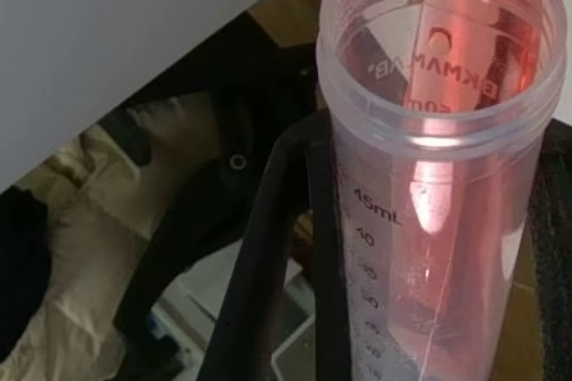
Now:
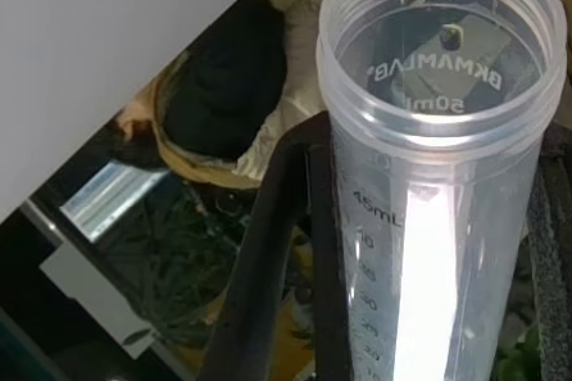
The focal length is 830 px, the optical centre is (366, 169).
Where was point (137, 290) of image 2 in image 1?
out of view
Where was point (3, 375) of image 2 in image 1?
out of view
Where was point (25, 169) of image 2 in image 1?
out of view
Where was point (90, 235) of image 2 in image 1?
out of view
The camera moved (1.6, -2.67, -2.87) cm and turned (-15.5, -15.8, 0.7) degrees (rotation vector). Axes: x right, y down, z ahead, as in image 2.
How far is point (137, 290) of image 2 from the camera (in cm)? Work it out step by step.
In image 1: out of view, so can't triangulate
Depth by eye: about 312.6 cm
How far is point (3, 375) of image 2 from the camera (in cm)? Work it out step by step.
In image 1: out of view, so can't triangulate
Depth by eye: about 312.2 cm
